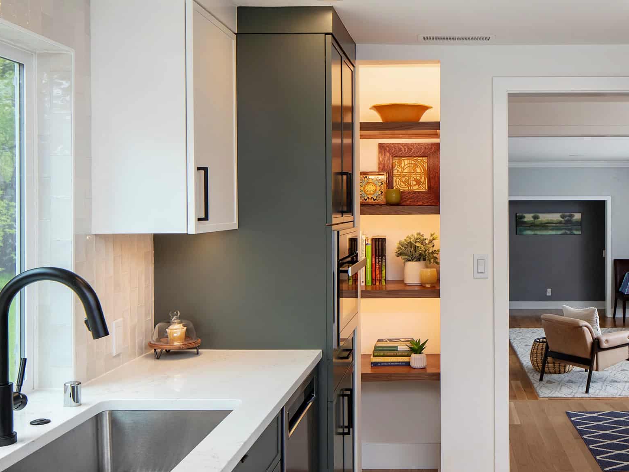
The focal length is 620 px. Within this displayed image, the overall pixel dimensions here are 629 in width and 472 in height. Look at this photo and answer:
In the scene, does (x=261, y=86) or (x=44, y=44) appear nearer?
(x=44, y=44)

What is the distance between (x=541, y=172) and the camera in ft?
35.8

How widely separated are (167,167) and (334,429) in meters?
1.23

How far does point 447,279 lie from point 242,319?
46.3 inches

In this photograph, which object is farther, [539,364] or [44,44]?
[539,364]

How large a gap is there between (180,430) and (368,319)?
216cm

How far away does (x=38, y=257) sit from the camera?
1.82m

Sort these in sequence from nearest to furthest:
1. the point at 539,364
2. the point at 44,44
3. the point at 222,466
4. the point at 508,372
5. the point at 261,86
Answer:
1. the point at 222,466
2. the point at 44,44
3. the point at 261,86
4. the point at 508,372
5. the point at 539,364

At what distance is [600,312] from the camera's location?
11.1 metres

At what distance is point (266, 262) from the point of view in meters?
2.44

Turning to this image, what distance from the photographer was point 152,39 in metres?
1.92

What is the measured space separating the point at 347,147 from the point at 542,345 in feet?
15.9

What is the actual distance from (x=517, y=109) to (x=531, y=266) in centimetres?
739

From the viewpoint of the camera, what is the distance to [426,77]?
3.77 meters

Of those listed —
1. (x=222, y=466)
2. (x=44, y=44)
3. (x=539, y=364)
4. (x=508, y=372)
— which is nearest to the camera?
(x=222, y=466)

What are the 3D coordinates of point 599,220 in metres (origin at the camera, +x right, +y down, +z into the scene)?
(5.12, -0.27, 11.29)

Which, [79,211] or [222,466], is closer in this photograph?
[222,466]

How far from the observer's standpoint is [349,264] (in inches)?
106

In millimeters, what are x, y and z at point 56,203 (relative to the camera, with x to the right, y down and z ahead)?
(-774, -98, 1843)

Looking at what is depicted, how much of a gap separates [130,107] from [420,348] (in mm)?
2142

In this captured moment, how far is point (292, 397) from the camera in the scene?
1.96m

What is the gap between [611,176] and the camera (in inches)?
425

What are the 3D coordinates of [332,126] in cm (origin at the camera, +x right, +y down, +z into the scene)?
(7, -43, 244)
